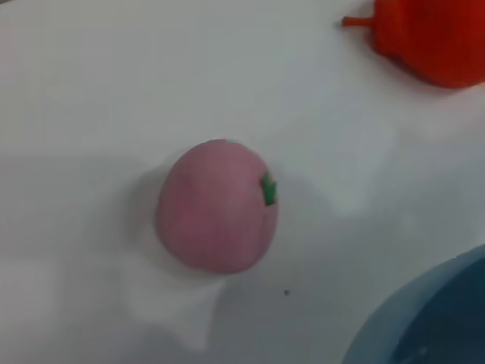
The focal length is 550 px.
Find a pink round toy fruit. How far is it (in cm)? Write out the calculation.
Position in the image: (216, 217)
Endpoints: (203, 269), (234, 143)
Size in pixels = sqrt((234 - 203)^2 + (269 - 143)^2) = 130 px
True size ≈ 6.0 cm
Distance = focal length * true size / size in pixels = 550 * 6.0 / 130 = 25.4 cm
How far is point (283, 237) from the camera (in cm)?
29.0
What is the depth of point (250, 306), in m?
0.272
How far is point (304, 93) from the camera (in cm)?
33.0
